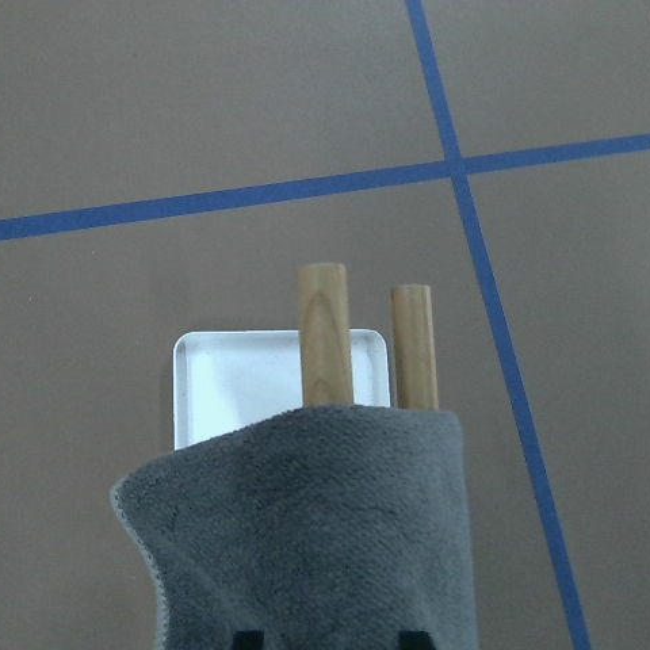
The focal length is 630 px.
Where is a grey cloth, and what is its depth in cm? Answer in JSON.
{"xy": [309, 527], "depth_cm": 16.0}
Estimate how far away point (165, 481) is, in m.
0.179
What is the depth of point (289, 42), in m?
0.343
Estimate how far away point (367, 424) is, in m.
0.169
